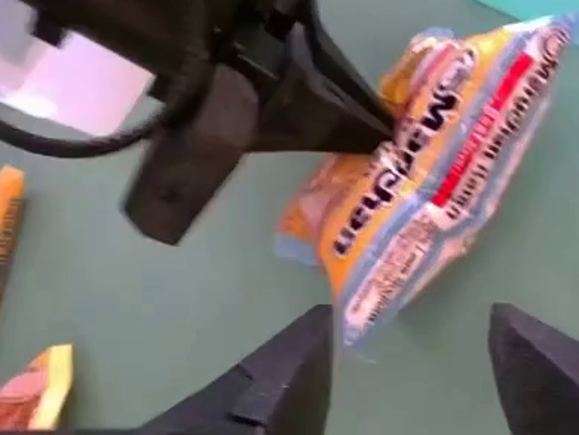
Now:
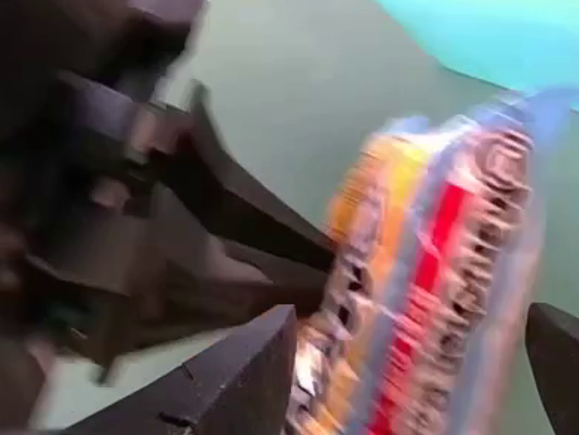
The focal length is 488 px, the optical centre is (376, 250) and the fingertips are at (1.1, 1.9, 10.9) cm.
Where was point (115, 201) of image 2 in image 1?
[267, 24]
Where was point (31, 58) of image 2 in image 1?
out of view
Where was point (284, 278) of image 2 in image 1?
[357, 112]
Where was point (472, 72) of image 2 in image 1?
[492, 3]
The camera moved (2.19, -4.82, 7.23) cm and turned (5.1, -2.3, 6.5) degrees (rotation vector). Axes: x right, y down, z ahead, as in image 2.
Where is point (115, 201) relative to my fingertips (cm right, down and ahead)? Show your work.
Match in image 1: (267, 24)
Lens distortion: small
With the camera's turn undone = (267, 24) rotated by (-5.1, 2.3, -6.5) degrees = (269, 88)
Parallax in x = 269 - 115 = 154 px
Pixels from centre = 269 - 376 = -107 px
Depth = (focal length * move right - pixels from centre * move ahead) / parallax = (488 * 2.19 - (-107) * 7.23) / 154 = (1068.72 - (-773.61)) / 154 = 1842.33 / 154 = 12.0 cm
Right of the camera = (x - centre x) * depth / focal length = (115 - 376) * 12.0 / 488 = -6.4 cm
Down from the camera = (y - centre y) * depth / focal length = (201 - 250) * 12.0 / 488 = -1.2 cm
From the fingertips = (right, down, depth) - fingertips = (-6.4, -1.2, 12.0) - (1.1, 1.9, 10.9) = (-7.5, -3.1, 1.1) cm
Would closing now pinch that exact spot? no
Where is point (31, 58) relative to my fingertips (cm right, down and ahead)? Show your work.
Match in image 1: out of view, so can't triangulate
Depth by eye ~ 9.6 cm
Right of the camera = (x - centre x) * depth / focal length = (31 - 376) * 9.6 / 488 = -6.8 cm
Down from the camera = (y - centre y) * depth / focal length = (58 - 250) * 9.6 / 488 = -3.8 cm
From the fingertips = (right, down, depth) - fingertips = (-6.8, -3.8, 9.6) - (1.1, 1.9, 10.9) = (-7.9, -5.7, -1.3) cm
Would closing now pinch that exact spot? no
